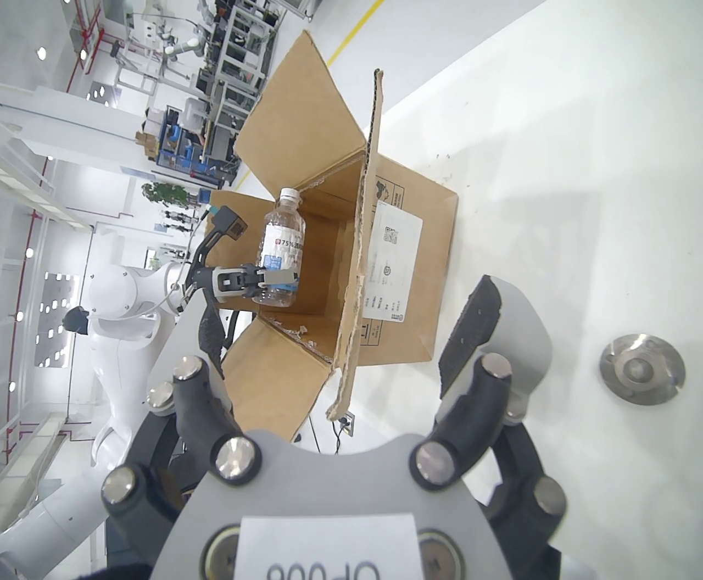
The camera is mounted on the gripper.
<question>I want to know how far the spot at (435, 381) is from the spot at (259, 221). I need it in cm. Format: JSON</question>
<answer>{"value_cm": 40.8}</answer>
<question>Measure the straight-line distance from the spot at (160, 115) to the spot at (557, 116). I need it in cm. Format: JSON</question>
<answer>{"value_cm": 689.1}</answer>
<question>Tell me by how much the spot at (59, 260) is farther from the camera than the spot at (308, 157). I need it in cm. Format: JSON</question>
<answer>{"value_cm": 554.2}</answer>
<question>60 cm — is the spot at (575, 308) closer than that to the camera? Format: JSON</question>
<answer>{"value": true}</answer>
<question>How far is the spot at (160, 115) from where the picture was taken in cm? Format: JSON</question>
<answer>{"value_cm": 504.8}</answer>
